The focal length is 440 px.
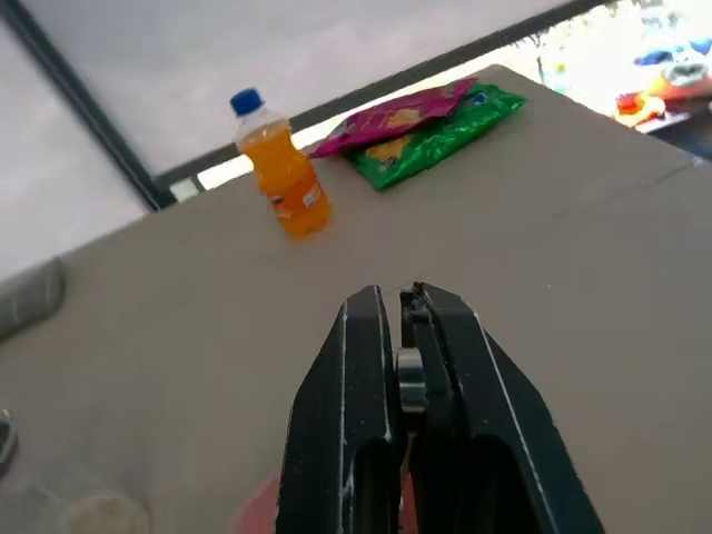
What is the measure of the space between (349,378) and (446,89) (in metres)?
0.555

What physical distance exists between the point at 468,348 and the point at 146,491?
0.321m

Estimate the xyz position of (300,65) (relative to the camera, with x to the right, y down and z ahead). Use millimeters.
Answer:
(-83, -341, 739)

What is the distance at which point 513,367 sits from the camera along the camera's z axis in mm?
68

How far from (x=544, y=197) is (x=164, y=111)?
660 mm

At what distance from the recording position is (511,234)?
1.233 feet

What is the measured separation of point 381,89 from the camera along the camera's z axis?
768 millimetres

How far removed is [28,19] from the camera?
652mm

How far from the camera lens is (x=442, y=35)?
0.737 metres

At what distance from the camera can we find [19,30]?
2.141ft

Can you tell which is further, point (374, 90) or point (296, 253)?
point (374, 90)

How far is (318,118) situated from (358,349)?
770mm

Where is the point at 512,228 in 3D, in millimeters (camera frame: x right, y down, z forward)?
(140, -33, 381)

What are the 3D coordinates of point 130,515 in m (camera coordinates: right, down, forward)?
(-0.149, 0.169, 0.295)

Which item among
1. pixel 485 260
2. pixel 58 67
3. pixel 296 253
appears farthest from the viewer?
pixel 58 67

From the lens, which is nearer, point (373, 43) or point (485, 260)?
point (485, 260)

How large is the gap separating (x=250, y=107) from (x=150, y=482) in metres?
0.322

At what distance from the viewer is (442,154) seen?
0.493 metres

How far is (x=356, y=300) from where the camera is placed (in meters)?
0.084

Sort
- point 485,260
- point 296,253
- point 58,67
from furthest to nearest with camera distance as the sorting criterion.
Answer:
point 58,67, point 296,253, point 485,260

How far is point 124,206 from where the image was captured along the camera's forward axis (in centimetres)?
85.4

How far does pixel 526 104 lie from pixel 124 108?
0.653m
